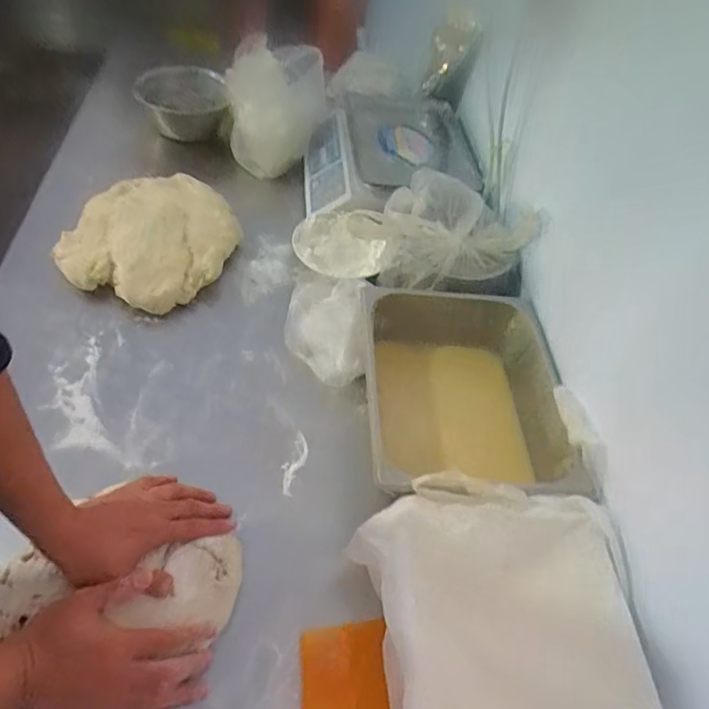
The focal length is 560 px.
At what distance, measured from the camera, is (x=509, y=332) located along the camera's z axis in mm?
823

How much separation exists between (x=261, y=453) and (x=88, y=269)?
41.6cm

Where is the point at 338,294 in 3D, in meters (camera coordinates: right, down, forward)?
(-0.025, -0.093, 0.862)

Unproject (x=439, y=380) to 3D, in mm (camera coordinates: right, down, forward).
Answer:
(124, 38, 820)

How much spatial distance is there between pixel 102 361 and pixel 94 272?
0.15 metres

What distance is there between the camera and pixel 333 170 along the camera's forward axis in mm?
1102

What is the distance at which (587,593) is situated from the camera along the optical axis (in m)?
0.59

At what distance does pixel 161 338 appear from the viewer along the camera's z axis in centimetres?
88.0

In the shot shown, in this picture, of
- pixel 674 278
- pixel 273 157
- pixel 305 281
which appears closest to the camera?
pixel 674 278

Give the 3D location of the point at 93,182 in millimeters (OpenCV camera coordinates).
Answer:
(-563, -370, 1211)

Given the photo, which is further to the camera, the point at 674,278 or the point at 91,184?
the point at 91,184

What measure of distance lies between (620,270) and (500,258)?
17.5 centimetres

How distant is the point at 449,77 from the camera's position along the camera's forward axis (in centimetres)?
136.1

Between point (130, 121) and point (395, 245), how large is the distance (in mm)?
946

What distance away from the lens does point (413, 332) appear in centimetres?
86.2

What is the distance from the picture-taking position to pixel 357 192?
3.551ft

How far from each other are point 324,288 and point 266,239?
0.701ft

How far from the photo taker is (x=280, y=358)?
0.85m

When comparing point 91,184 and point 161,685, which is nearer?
point 161,685

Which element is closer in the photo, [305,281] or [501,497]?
[501,497]

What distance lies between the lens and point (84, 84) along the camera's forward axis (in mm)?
1480

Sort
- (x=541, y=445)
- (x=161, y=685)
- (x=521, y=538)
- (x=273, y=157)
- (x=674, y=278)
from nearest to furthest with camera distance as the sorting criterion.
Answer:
(x=161, y=685) → (x=521, y=538) → (x=674, y=278) → (x=541, y=445) → (x=273, y=157)

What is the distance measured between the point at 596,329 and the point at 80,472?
76.9 centimetres
